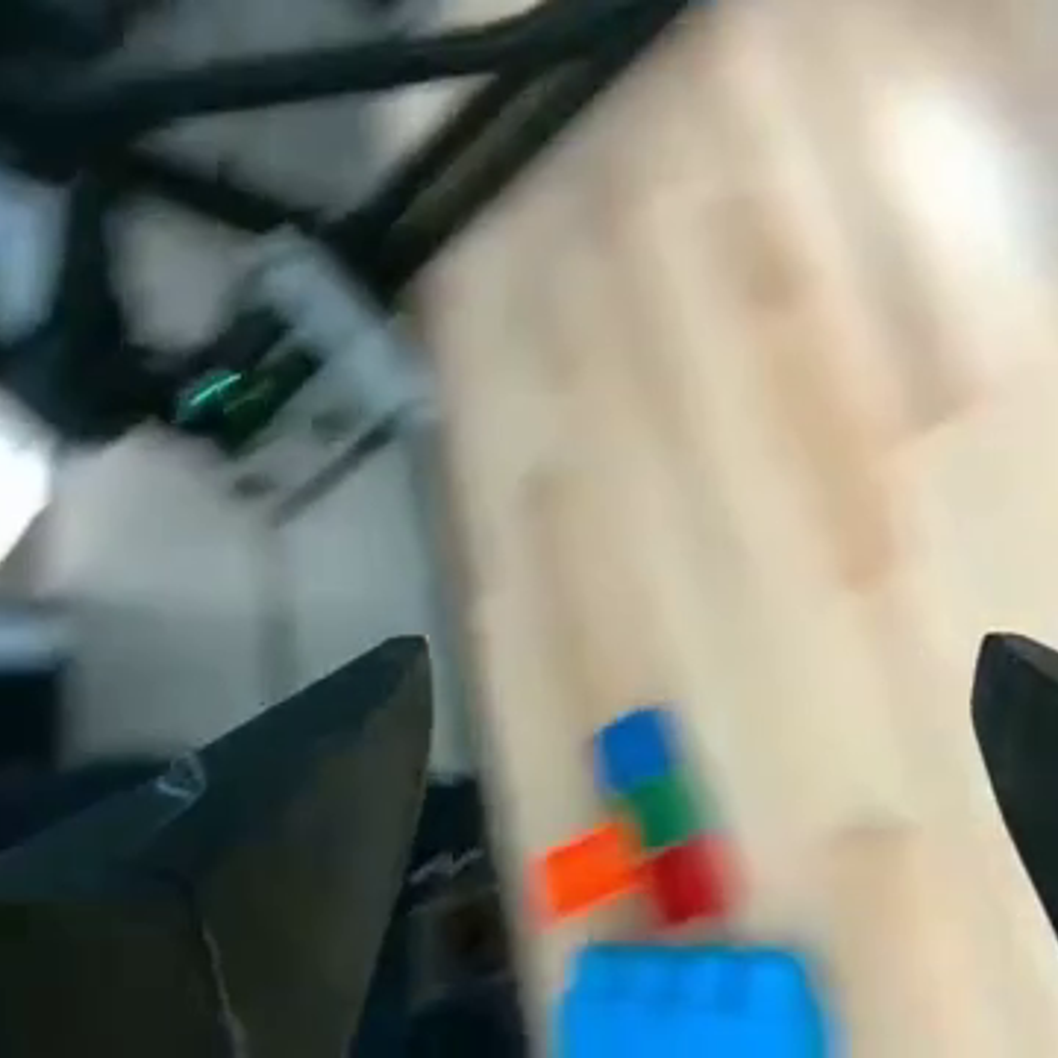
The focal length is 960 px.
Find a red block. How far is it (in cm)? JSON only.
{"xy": [683, 868], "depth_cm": 41.3}
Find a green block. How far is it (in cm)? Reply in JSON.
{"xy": [662, 812], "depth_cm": 42.5}
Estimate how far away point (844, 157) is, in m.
0.431
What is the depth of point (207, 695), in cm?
266.7
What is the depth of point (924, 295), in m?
0.395
